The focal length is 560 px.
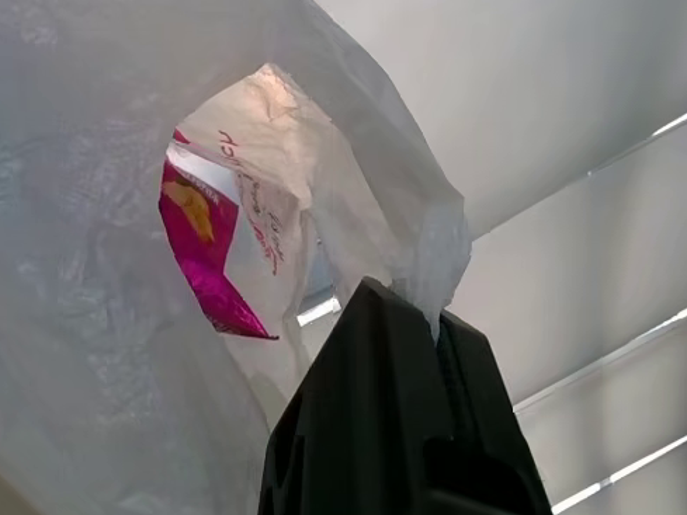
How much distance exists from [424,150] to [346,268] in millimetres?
30

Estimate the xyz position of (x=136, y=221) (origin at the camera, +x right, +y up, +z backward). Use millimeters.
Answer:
(-45, 8, -120)

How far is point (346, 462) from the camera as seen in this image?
0.063 metres

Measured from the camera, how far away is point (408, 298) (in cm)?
9.0

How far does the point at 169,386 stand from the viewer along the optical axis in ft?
0.373

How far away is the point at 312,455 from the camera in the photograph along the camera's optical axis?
70mm

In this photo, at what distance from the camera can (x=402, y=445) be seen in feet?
0.198

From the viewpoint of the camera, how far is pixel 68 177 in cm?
11.9

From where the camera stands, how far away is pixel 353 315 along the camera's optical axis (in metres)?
0.084

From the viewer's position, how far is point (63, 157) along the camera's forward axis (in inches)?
4.70

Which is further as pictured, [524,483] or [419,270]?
[419,270]

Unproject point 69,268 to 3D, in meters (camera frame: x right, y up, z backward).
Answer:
(-0.058, -0.002, -0.115)

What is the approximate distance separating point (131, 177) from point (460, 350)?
0.082 metres

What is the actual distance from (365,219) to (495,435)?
5.9 centimetres

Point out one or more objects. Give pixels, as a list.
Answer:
- packet (208, 257)

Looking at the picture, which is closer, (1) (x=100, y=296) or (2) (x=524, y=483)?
(2) (x=524, y=483)
